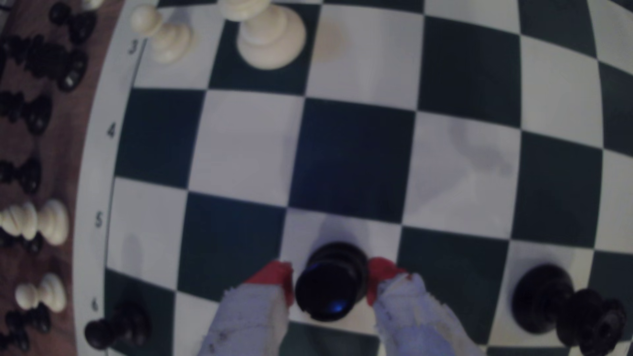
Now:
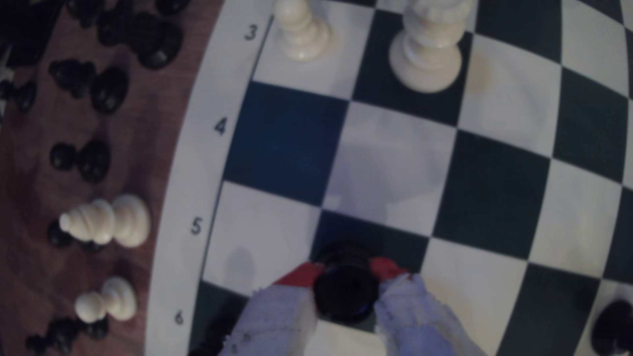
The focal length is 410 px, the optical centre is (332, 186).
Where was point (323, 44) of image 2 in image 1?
[184, 44]
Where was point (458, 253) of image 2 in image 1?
[318, 221]
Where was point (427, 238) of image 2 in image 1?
[285, 209]
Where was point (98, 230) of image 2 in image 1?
[25, 226]
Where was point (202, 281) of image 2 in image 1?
[107, 269]
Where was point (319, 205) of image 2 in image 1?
[186, 188]
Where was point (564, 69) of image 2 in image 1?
[427, 18]
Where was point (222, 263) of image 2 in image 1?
[119, 250]
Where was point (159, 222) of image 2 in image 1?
[74, 221]
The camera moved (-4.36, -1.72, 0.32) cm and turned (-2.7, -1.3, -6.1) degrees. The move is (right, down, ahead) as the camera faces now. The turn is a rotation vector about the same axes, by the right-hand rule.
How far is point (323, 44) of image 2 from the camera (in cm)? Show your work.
Match in image 1: (184, 44)
Lens distortion: too large to triangulate
Estimated depth ≈ 13.2 cm
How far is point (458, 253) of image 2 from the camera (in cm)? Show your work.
Match in image 1: (318, 221)
Lens distortion: too large to triangulate
Estimated depth ≈ 12.7 cm
